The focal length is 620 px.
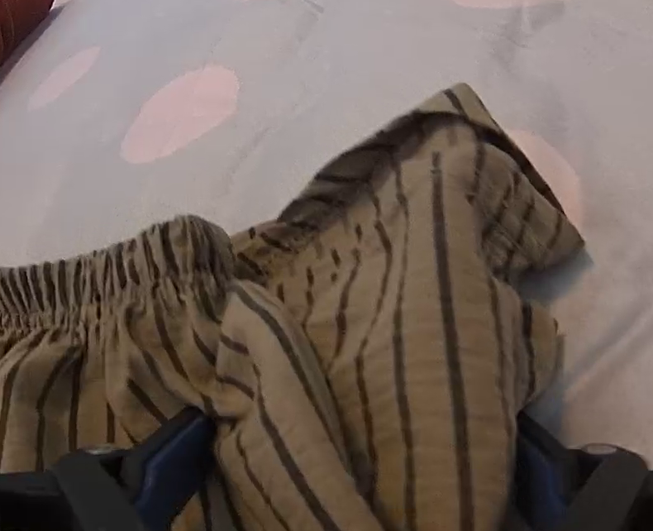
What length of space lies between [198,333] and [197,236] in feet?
0.087

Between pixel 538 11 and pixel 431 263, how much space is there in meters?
0.177

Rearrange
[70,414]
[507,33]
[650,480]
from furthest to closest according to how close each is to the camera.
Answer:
[507,33], [70,414], [650,480]

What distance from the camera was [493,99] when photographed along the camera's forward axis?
22.1 cm

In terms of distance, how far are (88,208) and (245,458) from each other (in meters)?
0.217

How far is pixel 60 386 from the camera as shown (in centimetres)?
16.4

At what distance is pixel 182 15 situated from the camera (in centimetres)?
40.9

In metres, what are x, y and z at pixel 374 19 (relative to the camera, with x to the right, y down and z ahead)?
(0.023, -0.123, 0.293)

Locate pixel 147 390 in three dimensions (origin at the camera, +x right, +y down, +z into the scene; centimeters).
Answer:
(-4.7, 3.2, 15.5)

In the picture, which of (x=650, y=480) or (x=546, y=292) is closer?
(x=650, y=480)

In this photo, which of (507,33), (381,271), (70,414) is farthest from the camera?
(507,33)

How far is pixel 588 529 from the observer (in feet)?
0.217

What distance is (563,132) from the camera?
19.7 cm

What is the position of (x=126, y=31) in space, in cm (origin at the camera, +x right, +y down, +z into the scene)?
(-15.6, -18.1, 44.0)

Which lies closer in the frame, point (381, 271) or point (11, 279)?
point (381, 271)

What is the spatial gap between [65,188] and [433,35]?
0.211m

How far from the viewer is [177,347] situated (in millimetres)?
159

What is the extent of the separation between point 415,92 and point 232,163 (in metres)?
0.084

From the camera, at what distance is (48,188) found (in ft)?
1.099

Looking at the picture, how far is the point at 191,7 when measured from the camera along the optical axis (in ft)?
1.343

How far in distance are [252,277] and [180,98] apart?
0.641 ft

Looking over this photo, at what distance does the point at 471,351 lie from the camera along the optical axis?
11.3 centimetres

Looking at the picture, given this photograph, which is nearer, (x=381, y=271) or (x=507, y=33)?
(x=381, y=271)
